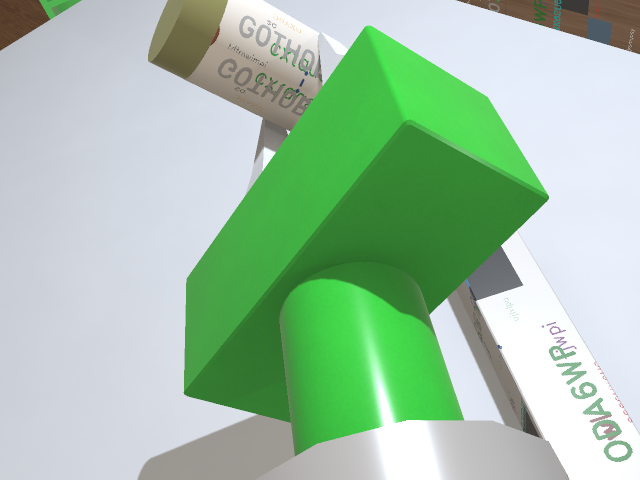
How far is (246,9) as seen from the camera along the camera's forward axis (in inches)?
10.28

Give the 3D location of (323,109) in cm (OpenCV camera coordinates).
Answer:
(0.1, -3.9, 19.9)

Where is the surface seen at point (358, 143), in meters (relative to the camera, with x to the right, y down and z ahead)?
(0.010, -0.025, 0.172)

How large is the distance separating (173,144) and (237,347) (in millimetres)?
452

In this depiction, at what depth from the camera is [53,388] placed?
47.1cm

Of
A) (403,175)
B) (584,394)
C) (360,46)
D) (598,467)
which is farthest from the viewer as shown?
(584,394)

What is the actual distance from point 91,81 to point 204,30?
523mm

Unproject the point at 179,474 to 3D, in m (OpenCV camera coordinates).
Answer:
(-0.085, 0.143, 0.408)

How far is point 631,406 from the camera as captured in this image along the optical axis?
0.375m

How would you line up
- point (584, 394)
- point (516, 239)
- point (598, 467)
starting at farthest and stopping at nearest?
point (516, 239) → point (584, 394) → point (598, 467)

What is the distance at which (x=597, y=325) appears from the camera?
412 millimetres

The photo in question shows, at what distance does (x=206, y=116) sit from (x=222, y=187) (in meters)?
0.105

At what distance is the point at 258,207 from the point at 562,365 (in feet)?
0.720

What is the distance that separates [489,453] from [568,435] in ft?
0.779

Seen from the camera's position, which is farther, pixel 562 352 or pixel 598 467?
pixel 562 352

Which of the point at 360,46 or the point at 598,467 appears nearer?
the point at 360,46

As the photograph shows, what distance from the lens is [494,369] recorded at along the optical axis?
0.405 m

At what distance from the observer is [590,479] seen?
0.317m

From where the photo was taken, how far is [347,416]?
147 millimetres

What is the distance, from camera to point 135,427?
1.431 ft

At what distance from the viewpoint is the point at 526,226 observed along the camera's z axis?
1.550 ft

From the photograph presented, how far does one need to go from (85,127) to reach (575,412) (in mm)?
532
